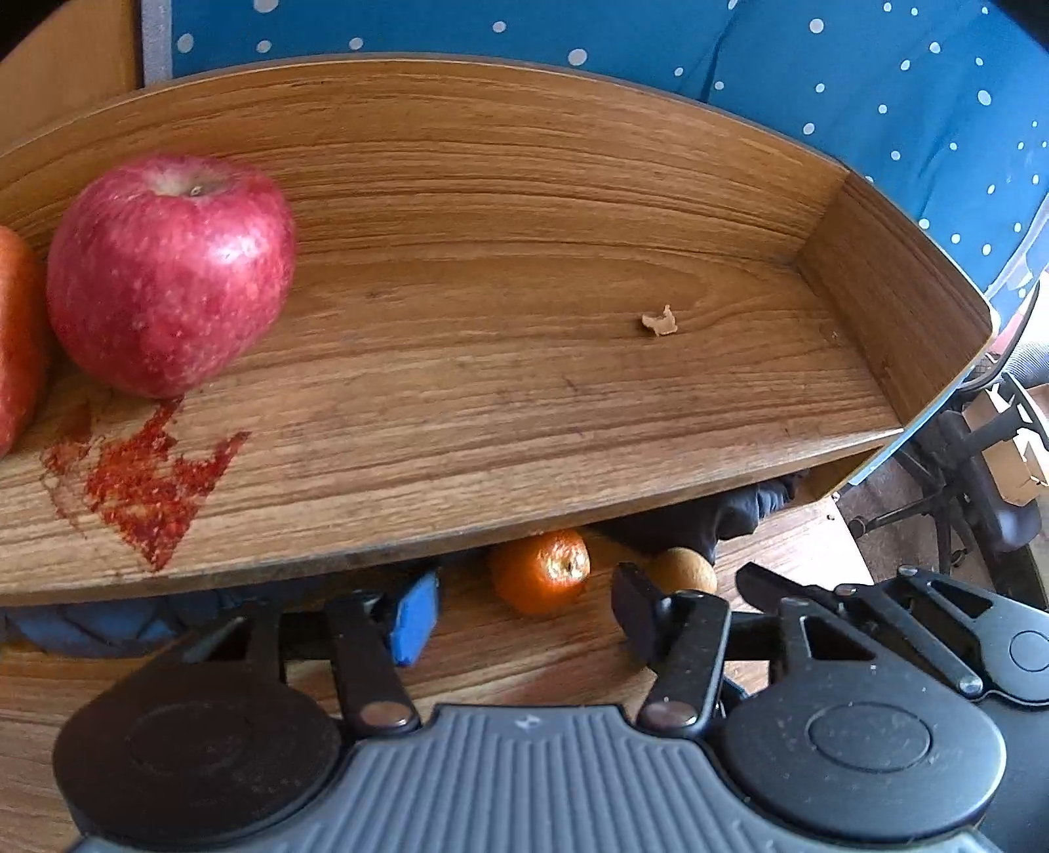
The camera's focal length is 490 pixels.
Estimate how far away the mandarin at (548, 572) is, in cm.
16.5
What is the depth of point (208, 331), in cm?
8.5
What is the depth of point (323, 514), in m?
0.102
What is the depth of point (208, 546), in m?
0.091
